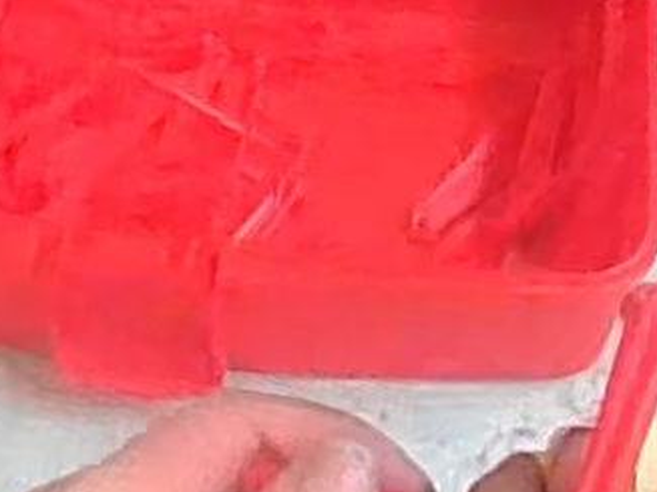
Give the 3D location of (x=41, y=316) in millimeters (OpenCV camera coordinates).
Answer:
(-97, 23, 490)

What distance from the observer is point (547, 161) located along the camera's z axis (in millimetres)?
550

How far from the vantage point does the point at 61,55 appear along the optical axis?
590 mm

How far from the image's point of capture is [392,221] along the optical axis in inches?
21.88

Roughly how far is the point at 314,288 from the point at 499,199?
3.16 inches

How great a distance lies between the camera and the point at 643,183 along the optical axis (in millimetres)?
484

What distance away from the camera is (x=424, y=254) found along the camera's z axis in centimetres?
54.8

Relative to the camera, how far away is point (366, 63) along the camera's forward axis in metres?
0.600

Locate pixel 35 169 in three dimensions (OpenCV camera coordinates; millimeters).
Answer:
(-115, -30, 560)

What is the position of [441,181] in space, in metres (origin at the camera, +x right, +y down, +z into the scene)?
(0.045, -0.026, 0.564)

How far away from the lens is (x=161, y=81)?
23.31 inches

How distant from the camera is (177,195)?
1.845 feet

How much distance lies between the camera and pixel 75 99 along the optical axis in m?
0.582
